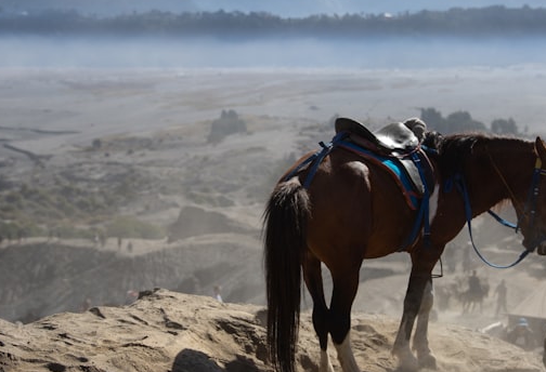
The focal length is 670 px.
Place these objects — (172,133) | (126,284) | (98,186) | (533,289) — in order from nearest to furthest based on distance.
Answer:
(533,289) → (126,284) → (98,186) → (172,133)

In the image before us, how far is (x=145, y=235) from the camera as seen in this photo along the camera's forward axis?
1264 inches

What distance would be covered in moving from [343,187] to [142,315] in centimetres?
180

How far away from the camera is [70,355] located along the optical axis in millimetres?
3829

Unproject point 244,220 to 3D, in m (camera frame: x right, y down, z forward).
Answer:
(-1.29, 1.59, 31.44)

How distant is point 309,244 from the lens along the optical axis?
468cm

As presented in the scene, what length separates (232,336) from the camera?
5102mm

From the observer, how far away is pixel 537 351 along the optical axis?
11.0 m

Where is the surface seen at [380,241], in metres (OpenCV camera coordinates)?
(0.82, 0.42, 5.04)

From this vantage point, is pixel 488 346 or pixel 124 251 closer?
pixel 488 346

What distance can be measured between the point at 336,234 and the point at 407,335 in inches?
58.0

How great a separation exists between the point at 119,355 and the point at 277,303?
1.01 metres

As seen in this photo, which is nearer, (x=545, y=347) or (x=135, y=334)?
(x=545, y=347)

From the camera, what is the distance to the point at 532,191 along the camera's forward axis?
17.9ft

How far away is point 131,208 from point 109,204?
2050mm

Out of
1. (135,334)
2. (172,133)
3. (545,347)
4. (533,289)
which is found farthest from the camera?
(172,133)

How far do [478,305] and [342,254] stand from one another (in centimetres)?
1568

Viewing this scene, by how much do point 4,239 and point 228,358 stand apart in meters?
30.2

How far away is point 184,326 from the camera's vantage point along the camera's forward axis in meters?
4.97

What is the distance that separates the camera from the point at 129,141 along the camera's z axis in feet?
230

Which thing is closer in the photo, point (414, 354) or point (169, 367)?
point (169, 367)

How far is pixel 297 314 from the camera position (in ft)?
14.1

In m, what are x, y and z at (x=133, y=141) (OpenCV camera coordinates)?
(-14.05, -4.57, 69.84)
